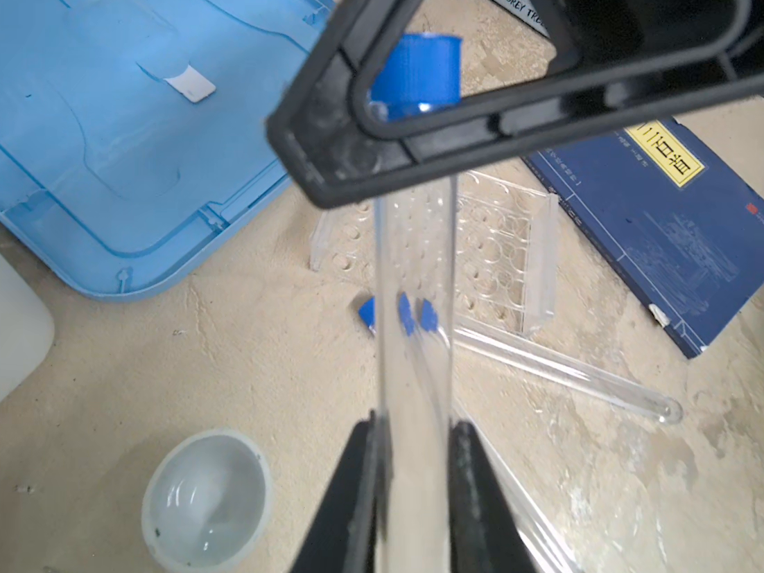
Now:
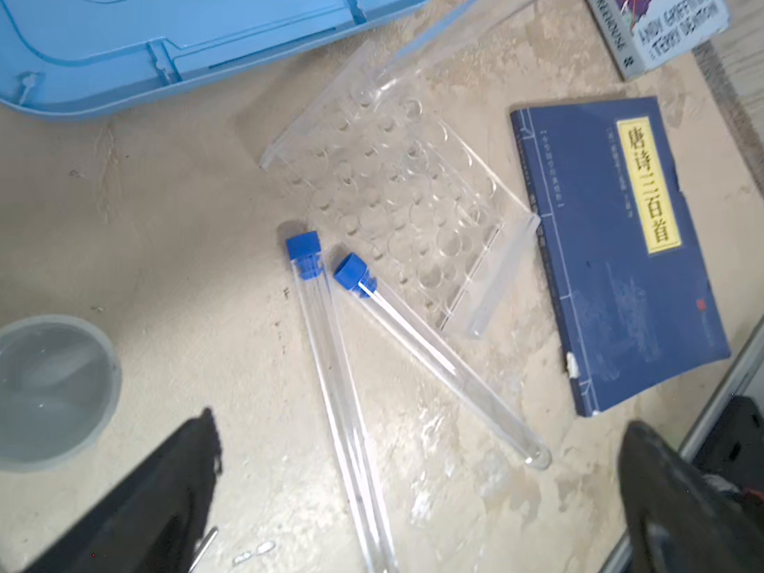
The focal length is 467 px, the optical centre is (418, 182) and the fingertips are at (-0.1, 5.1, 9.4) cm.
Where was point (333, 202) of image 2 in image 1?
[383, 266]
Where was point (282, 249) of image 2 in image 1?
[358, 323]
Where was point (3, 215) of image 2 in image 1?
[135, 388]
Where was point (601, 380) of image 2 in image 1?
[693, 315]
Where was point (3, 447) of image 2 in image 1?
[195, 559]
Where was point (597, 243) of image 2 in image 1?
[627, 200]
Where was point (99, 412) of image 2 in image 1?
[261, 504]
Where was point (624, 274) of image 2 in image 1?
[666, 215]
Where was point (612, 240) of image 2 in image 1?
[639, 191]
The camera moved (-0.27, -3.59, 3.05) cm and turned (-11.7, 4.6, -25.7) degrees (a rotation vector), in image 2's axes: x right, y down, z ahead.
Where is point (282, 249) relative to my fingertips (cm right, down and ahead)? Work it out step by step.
In image 1: (358, 323)
Lens distortion: small, but non-square pixels can throw off triangulation
Estimated depth ≈ 23.0 cm
Right of the camera ≈ -6.7 cm
Down from the camera ≈ 3.1 cm
Offset = (right, down, depth) - fingertips = (-6.7, 3.1, 23.0) - (-0.1, 5.1, 9.4) = (-6.6, -2.0, 13.6) cm
Would the fingertips close on that exact spot? no
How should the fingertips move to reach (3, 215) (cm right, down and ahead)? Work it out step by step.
In image 1: (135, 388)
Lens distortion: small, but non-square pixels can throw off triangulation
Estimated depth ≈ 18.4 cm
Right of the camera = (x - centre x) · depth / focal length = (3 - 418) · 18.4 / 467 = -16.4 cm
Down from the camera = (y - centre y) · depth / focal length = (215 - 182) · 18.4 / 467 = 1.3 cm
Offset = (right, down, depth) - fingertips = (-16.4, 1.3, 18.4) - (-0.1, 5.1, 9.4) = (-16.3, -3.8, 9.0) cm
Would the fingertips close on that exact spot? no
